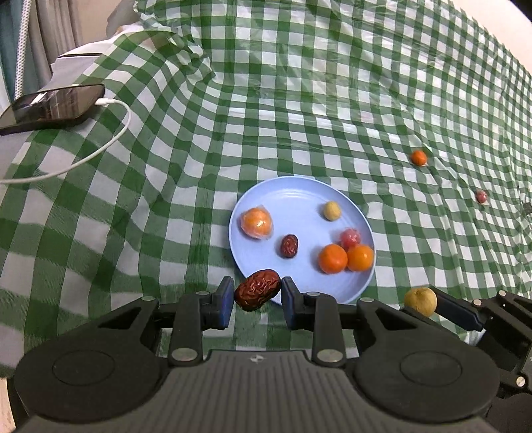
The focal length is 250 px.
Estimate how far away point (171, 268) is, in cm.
26.8
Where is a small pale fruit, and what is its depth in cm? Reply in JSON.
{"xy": [331, 210], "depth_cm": 33.9}
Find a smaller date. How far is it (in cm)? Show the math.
Position in the image: (289, 245)
Edge pixels: (287, 258), (289, 234)
Span in pixels = √((289 - 287)² + (258 - 234)²) = 24 px
True span ≈ 3.0 cm
Distance = focal length × true span / span in pixels = 250 × 3.0 / 24 = 31.2 cm
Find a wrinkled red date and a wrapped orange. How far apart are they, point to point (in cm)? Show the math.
Wrinkled red date: pixel (257, 289), depth ≈ 13.9 cm
Wrapped orange: pixel (256, 222), depth ≈ 29.4 cm
Difference in the image plane ≈ 3.9 cm
Depth difference = 29.4 - 13.9 = 15.5 cm
Distance = √(difference in the image plane² + depth difference²) = √(3.9² + 15.5²) = 16.0 cm
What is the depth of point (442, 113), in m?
0.50
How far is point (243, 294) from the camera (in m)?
0.14
